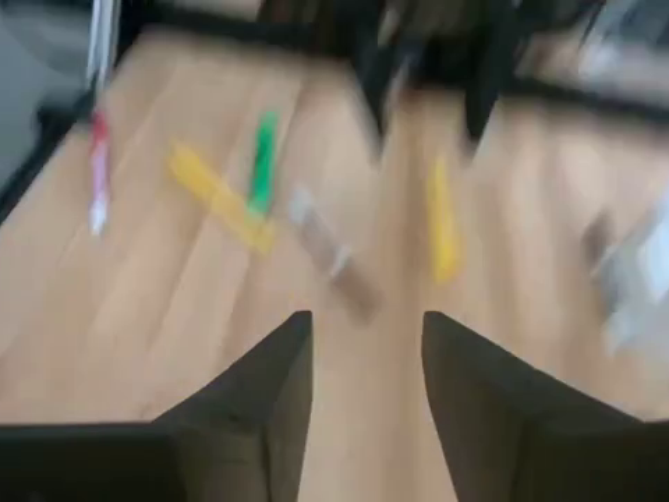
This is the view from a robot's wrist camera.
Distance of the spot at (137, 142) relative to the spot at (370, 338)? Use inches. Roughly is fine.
11 inches
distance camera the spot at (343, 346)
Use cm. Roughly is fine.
33 centimeters
